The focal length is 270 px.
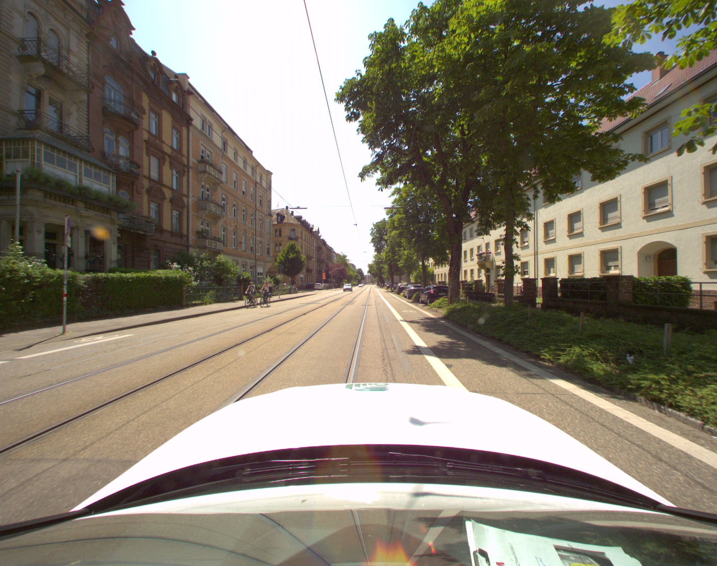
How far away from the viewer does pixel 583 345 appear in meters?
4.88

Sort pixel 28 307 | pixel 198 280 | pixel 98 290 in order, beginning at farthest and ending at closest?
1. pixel 198 280
2. pixel 98 290
3. pixel 28 307

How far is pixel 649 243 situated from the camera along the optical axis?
14104 mm

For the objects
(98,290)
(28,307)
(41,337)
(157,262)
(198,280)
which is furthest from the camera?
(157,262)

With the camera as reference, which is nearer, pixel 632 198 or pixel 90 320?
pixel 90 320

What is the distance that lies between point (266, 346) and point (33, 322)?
9304mm

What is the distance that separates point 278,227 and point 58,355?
201 feet

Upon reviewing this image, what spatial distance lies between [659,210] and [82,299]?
26975 millimetres

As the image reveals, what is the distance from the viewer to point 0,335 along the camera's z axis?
763 cm

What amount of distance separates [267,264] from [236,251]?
9.49 m

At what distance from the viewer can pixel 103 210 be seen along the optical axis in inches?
614

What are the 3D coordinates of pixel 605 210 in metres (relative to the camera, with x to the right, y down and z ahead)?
(15.21, -4.41, 16.89)

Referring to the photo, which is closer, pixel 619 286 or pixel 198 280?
pixel 619 286

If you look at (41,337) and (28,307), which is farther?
(28,307)

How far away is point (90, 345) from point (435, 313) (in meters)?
12.7

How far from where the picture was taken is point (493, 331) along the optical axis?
7.44 metres

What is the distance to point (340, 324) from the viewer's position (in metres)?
9.94

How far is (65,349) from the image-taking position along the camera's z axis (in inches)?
242

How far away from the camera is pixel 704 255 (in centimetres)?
1175

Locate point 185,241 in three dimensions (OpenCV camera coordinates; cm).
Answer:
(-1669, -369, 2511)

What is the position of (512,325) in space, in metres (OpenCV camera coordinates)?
(4.02, 1.18, 7.22)

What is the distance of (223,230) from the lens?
32208 mm

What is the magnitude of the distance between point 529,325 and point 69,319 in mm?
15680
